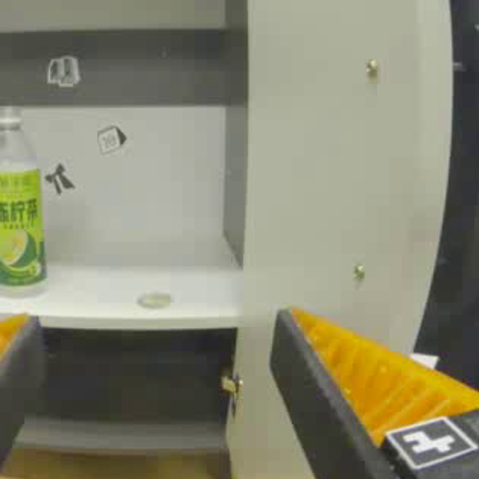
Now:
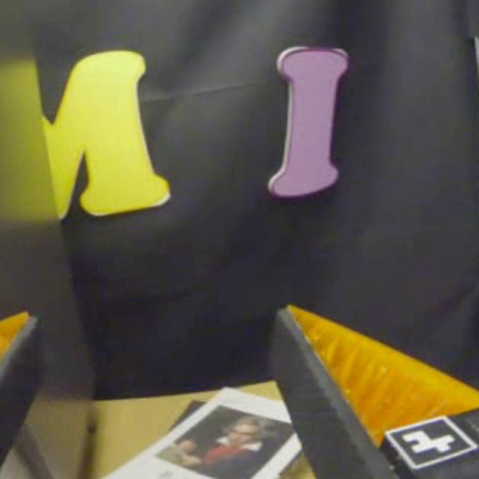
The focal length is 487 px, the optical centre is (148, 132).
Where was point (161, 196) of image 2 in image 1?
hidden
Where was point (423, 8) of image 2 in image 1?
out of view
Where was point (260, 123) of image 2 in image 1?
hidden
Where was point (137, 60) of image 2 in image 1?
hidden
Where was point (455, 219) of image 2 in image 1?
out of view
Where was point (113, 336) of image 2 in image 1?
hidden
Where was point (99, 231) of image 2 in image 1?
hidden
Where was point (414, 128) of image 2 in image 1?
out of view
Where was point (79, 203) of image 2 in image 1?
hidden
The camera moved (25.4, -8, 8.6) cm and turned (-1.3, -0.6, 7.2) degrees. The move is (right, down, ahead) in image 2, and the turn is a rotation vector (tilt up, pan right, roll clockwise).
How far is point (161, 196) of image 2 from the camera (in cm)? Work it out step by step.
Match in image 1: hidden, so can't triangulate
Estimated depth ≈ 81.9 cm
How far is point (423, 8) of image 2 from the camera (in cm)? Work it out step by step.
Match in image 1: out of view, so can't triangulate
Estimated depth ≈ 74.0 cm
